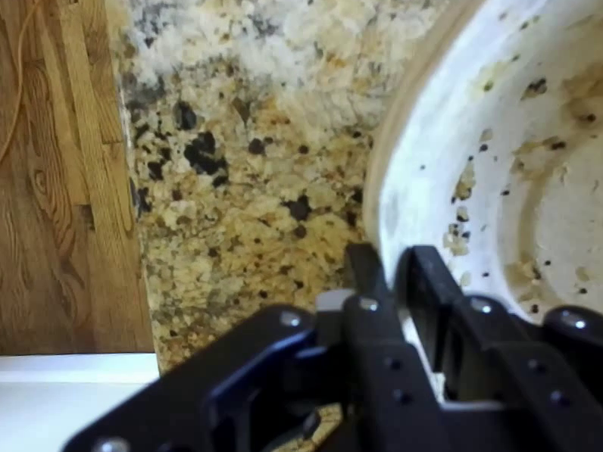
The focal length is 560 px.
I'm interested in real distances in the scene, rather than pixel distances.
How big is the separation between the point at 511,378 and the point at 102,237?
4.455 feet

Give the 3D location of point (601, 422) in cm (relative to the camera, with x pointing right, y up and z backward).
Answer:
(4.4, -2.9, -8.1)

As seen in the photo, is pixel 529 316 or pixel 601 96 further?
pixel 529 316

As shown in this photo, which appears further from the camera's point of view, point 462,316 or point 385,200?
point 385,200

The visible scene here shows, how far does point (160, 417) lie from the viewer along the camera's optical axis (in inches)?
3.49

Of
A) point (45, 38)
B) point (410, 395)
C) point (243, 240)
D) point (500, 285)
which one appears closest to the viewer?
point (410, 395)

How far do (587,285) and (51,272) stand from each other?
1.424 metres

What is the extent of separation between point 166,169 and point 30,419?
1088 millimetres

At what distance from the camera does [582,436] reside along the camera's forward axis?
0.078 meters

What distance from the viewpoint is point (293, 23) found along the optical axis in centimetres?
23.3

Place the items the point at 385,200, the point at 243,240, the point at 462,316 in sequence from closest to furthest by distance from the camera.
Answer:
the point at 462,316
the point at 385,200
the point at 243,240

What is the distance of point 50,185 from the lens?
4.482ft

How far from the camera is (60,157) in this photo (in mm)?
1343

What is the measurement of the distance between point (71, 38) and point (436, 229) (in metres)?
1.311

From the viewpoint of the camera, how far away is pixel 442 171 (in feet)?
0.573

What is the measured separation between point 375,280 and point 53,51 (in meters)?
1.367

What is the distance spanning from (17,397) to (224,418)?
1.368 meters

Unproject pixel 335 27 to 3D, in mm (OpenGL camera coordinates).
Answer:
(14, 81, -229)

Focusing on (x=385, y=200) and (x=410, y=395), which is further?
(x=385, y=200)

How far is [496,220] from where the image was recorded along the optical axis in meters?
0.197

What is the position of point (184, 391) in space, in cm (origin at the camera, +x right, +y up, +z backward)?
(-2.0, -2.9, -9.5)

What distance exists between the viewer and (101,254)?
1363 millimetres

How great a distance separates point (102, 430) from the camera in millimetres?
86
